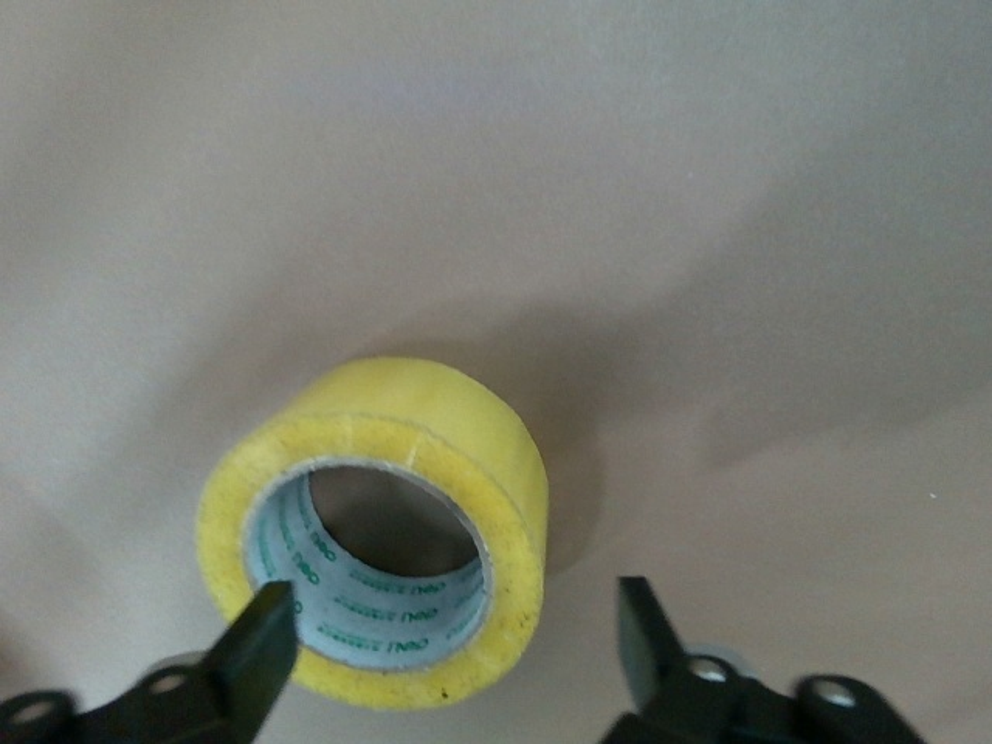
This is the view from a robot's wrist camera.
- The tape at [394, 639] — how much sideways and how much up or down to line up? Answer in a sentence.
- It needs 2.2 centimetres left and 2.6 centimetres down.
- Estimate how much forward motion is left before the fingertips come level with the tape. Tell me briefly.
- 2.1 centimetres along the approach axis.
